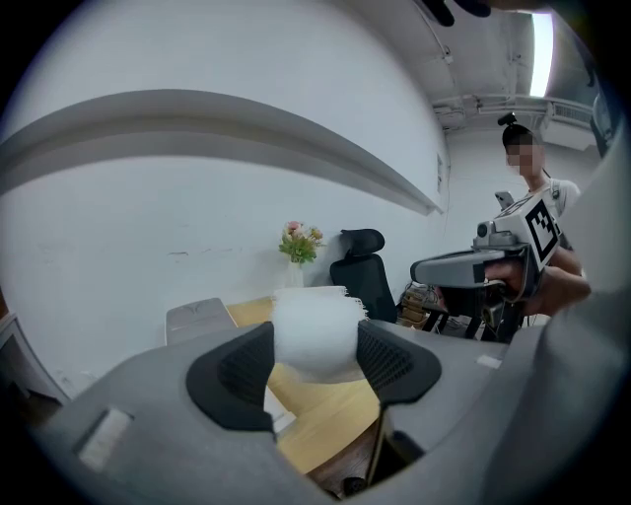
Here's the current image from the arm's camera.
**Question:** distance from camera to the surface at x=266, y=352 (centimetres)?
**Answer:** 7.8 cm.

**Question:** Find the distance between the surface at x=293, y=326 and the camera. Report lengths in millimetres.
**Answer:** 88 mm.

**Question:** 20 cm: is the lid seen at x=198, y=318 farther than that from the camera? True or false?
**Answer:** True.

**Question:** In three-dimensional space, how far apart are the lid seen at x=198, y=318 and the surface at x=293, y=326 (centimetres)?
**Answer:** 49.5 cm.

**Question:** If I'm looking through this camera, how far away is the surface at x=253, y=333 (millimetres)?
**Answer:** 73 mm.

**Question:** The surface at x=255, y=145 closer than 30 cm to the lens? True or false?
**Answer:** False.

